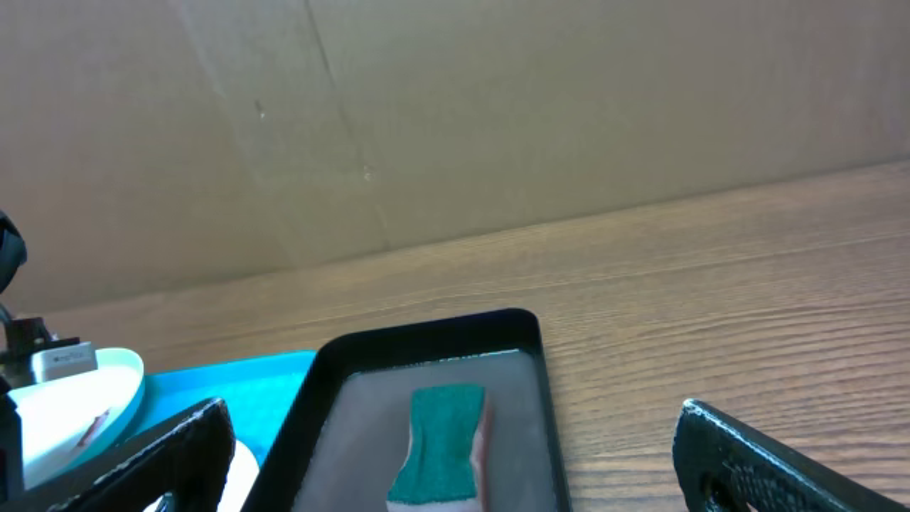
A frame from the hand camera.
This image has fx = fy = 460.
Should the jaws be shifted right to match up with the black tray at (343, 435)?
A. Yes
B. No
B.
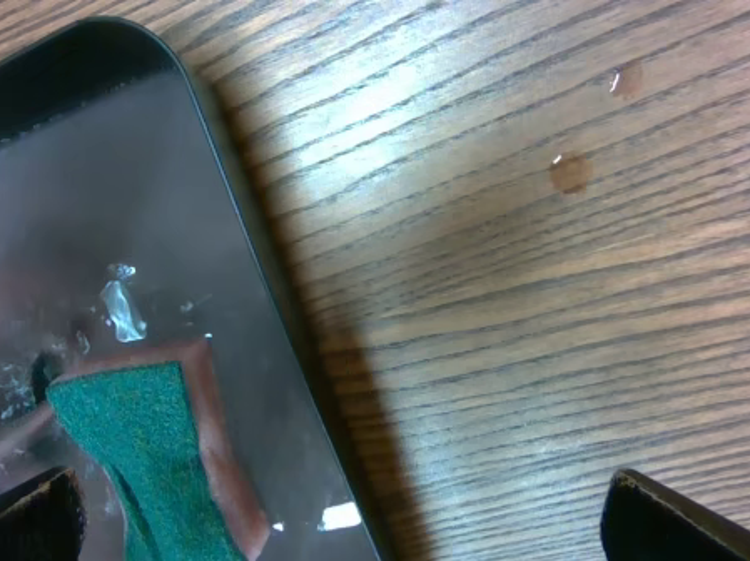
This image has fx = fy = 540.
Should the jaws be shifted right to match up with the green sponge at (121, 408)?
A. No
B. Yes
A.
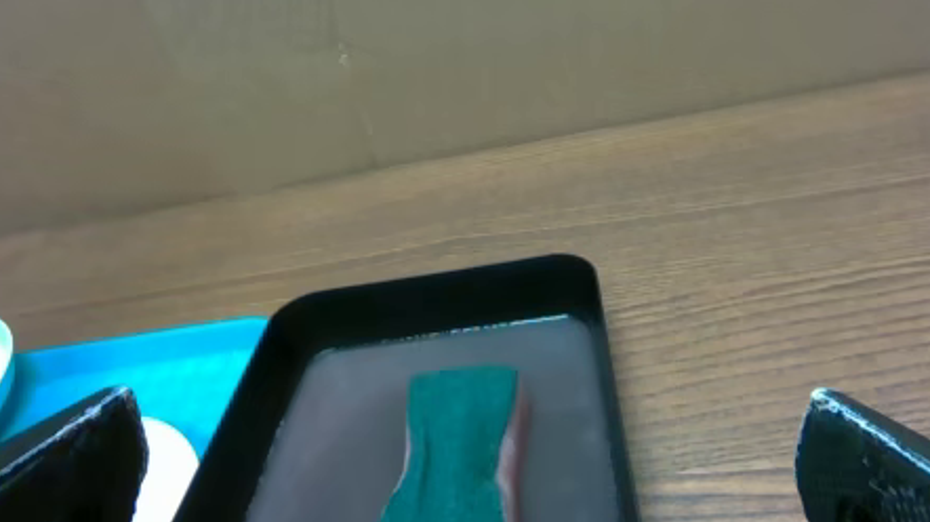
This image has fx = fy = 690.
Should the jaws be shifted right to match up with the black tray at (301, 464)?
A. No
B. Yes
A.
